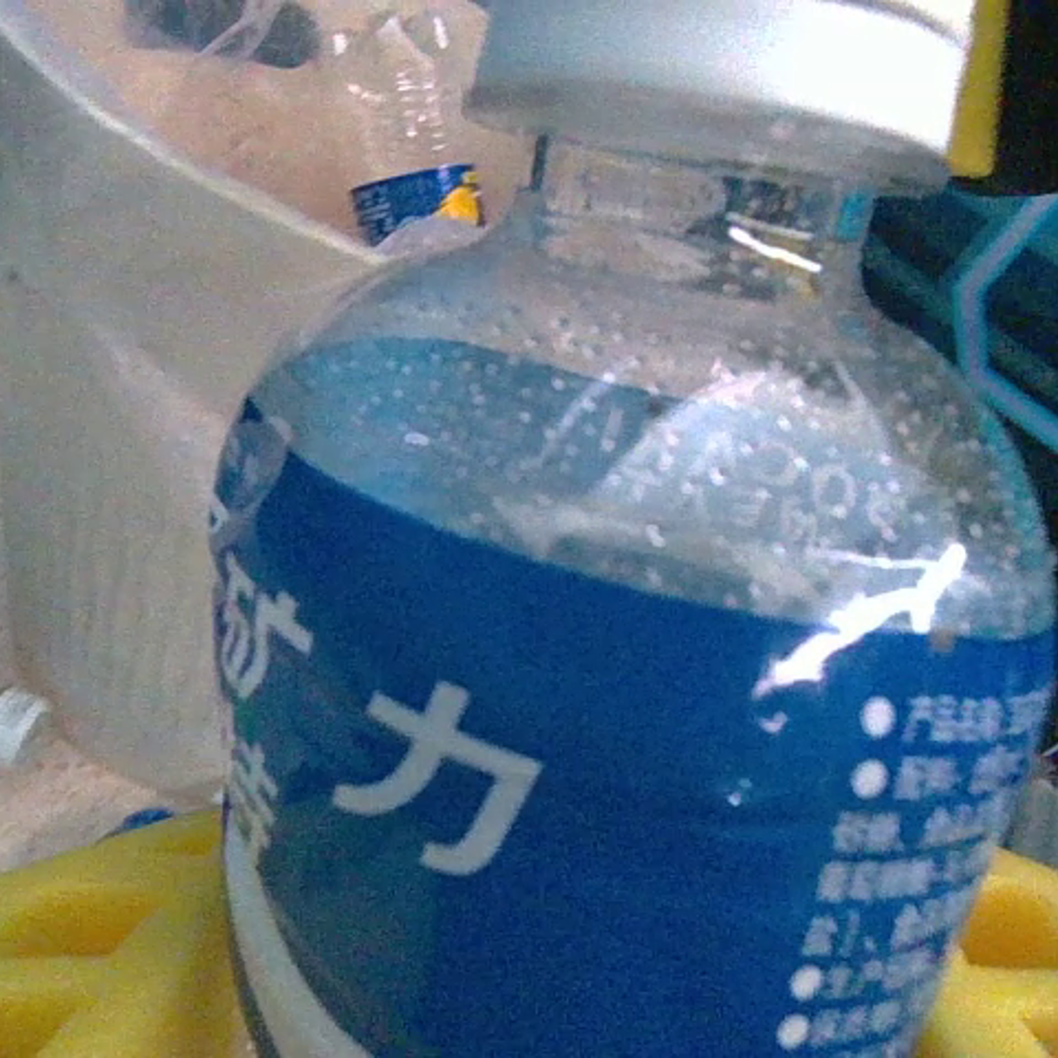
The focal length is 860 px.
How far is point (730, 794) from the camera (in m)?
0.04
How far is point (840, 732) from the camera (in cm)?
4.1
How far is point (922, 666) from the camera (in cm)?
4.2
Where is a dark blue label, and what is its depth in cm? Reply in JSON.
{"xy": [552, 814], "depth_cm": 4.2}
